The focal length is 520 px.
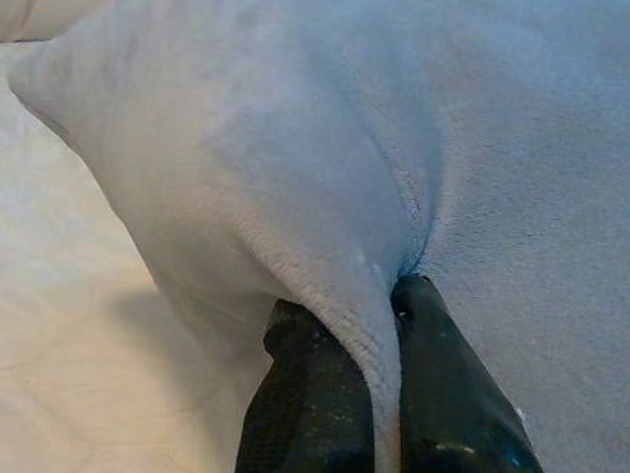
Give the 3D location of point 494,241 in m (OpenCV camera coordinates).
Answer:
(0.035, 0.001, 0.104)

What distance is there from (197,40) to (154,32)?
0.031 m

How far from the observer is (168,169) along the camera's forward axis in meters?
0.099

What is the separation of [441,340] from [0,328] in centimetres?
41.1

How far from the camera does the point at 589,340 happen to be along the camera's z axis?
0.306ft

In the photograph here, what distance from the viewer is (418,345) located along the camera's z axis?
68mm

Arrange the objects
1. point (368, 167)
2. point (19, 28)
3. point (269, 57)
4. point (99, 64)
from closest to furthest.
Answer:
point (368, 167), point (269, 57), point (99, 64), point (19, 28)

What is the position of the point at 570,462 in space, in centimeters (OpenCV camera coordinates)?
(3.9, 3.4, 7.8)

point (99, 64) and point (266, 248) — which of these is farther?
point (99, 64)

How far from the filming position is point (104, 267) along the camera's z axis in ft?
1.451

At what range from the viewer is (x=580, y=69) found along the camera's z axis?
0.124m

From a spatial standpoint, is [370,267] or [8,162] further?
[8,162]

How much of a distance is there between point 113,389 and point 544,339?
31.8 cm

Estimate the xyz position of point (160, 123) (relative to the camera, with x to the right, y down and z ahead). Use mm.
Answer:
(-33, -24, 115)

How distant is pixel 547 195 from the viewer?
0.357 ft

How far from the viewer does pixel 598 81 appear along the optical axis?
123 mm

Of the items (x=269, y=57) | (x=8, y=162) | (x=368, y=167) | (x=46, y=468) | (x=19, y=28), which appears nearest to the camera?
(x=368, y=167)

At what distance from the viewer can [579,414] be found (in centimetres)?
8.4

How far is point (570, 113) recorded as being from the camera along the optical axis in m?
0.117

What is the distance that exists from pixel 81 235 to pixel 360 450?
474mm

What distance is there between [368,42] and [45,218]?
467mm

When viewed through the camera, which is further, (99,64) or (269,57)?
(99,64)

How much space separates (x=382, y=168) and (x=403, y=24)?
0.157 feet
